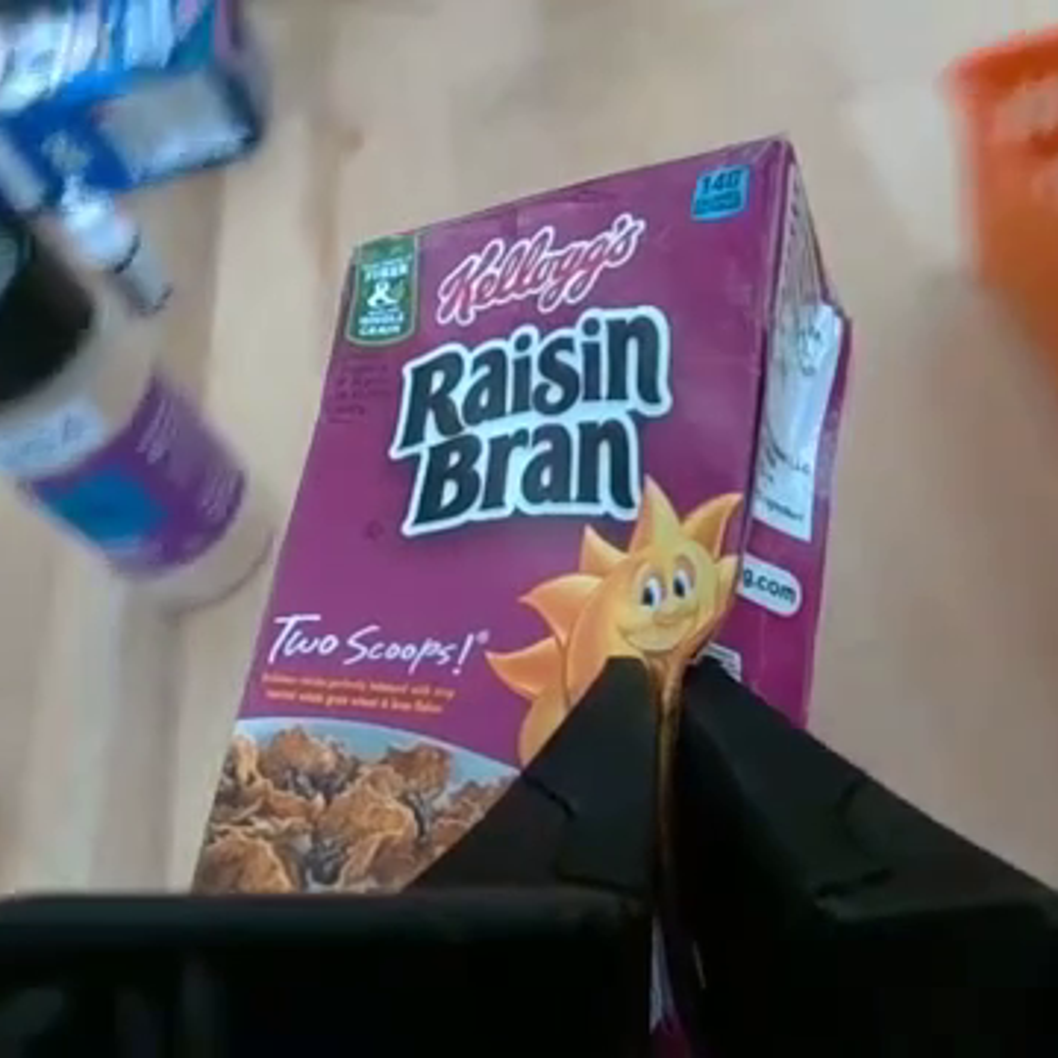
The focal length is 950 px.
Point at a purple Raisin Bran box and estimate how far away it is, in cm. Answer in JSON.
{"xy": [565, 498], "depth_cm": 11.5}
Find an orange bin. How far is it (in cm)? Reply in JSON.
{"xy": [1035, 86], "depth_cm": 25.3}
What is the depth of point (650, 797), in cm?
7.2
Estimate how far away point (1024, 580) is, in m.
0.230
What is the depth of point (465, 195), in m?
0.348
